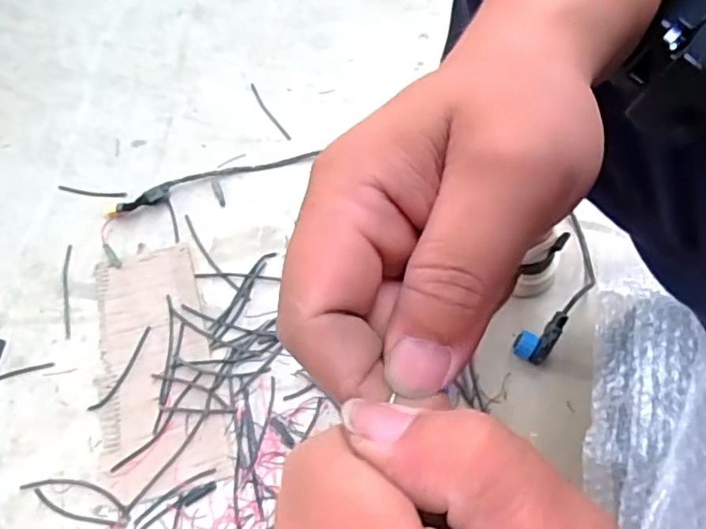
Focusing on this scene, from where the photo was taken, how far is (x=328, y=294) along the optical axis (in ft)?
0.467

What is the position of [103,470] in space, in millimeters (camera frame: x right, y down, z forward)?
(-282, 233, 674)

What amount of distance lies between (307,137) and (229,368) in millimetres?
347

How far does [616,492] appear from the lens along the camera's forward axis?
490 mm

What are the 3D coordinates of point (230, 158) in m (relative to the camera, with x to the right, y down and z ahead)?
(-0.173, -0.149, 0.844)

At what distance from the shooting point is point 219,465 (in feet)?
2.221

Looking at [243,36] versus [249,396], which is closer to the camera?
[249,396]

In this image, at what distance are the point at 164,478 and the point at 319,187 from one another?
0.617 metres

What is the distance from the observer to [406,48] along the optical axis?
36.38 inches

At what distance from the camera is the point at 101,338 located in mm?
735

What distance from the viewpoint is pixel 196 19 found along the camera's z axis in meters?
0.952

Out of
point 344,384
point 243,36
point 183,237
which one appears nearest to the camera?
point 344,384

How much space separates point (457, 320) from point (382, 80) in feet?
2.639

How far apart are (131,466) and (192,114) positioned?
490mm

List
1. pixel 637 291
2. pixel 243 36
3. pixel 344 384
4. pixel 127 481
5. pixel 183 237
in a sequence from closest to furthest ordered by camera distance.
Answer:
1. pixel 344 384
2. pixel 637 291
3. pixel 127 481
4. pixel 183 237
5. pixel 243 36

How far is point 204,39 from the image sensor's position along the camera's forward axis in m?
0.935

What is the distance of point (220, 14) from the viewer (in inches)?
37.87

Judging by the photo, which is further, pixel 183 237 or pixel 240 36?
pixel 240 36

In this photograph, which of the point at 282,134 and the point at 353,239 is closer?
the point at 353,239

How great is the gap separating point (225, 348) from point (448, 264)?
0.622 metres

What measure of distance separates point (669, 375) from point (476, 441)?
450 millimetres

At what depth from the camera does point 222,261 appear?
775 millimetres

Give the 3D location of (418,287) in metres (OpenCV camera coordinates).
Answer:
(0.016, 0.006, 0.143)
